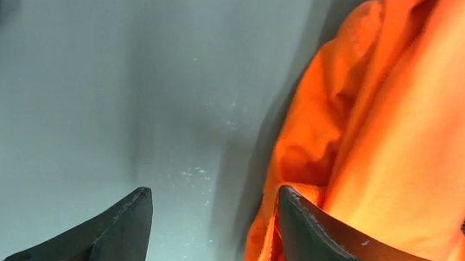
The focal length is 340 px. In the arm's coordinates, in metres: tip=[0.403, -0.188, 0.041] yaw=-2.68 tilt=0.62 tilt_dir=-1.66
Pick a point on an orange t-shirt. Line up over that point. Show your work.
Orange t-shirt: pixel (379, 144)
Spot straight below the gripper: (198, 175)
Gap right in the image ≈ 0.065 m
Gap up in the image ≈ 0.023 m
Image right, in the arm's axes = (cos(yaw), sin(yaw)) = (cos(-2.68), sin(-2.68)) = (-0.895, -0.445)
Image up, in the arm's axes = (-sin(yaw), cos(yaw)) = (0.445, -0.895)
Move = gap right * image right + gap up * image up = 0.065 * (-0.895, -0.445) + 0.023 * (0.445, -0.895) = (-0.048, -0.050) m
Goal = tip + move = (0.403, -0.188) + (-0.048, -0.050) = (0.355, -0.238) m
Length of the move = sqrt((-0.048)^2 + (-0.050)^2) = 0.069 m
Lined up to begin with (within 0.02 m)? 0.069 >= 0.02, so no
